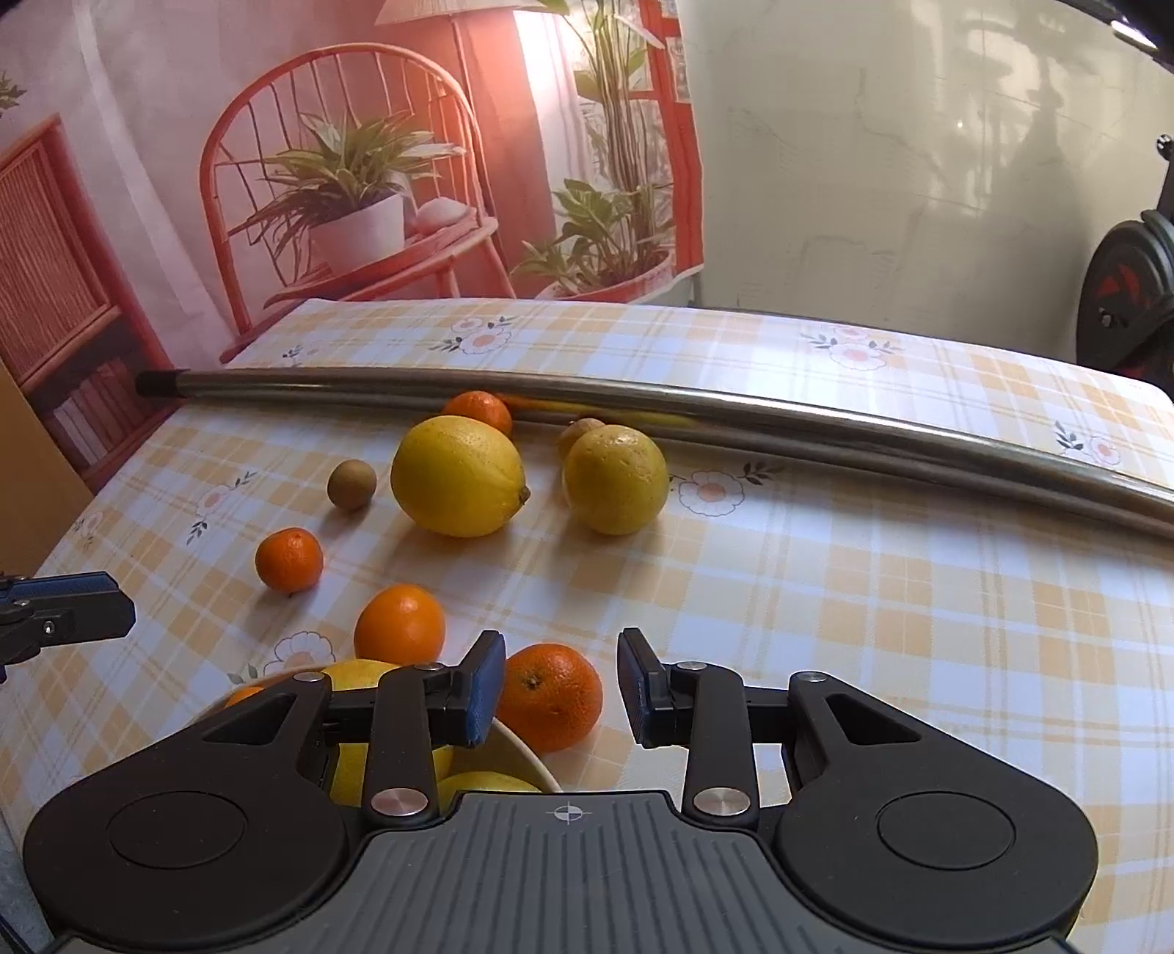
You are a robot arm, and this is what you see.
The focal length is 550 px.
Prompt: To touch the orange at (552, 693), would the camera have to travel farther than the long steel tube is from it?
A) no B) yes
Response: A) no

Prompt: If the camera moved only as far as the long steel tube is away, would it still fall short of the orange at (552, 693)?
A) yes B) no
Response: B) no

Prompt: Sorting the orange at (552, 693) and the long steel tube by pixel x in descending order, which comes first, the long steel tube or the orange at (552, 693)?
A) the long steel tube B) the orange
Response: A) the long steel tube

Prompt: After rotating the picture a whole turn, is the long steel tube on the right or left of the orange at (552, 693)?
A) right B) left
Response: A) right

